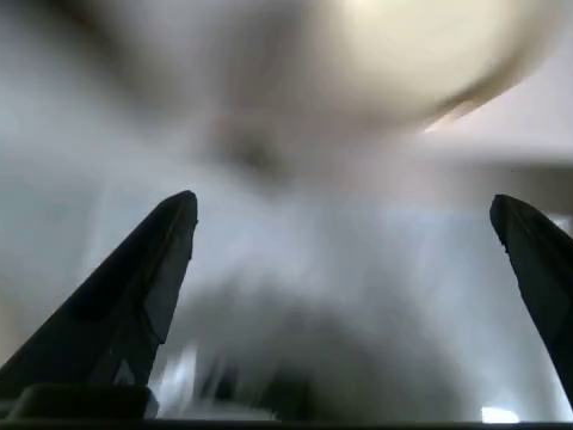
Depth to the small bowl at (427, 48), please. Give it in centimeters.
28.7cm.
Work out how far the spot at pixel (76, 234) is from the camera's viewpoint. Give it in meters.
0.801m.
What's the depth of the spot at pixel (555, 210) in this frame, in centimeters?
49.8cm.
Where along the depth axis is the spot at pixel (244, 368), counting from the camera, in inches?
29.0in.
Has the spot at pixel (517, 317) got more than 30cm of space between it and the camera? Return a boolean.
True
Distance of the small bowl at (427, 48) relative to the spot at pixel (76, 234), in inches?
29.3in.
